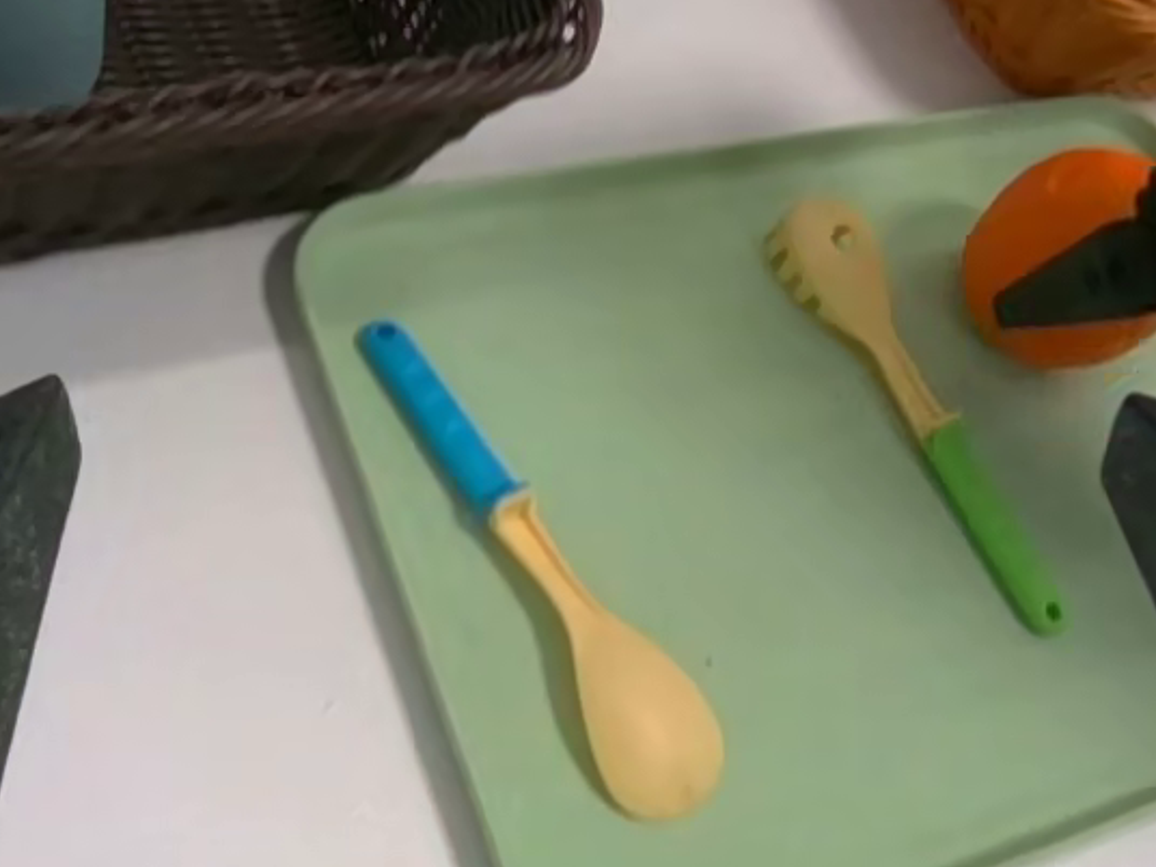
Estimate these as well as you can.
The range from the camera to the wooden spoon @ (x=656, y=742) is 40 cm.
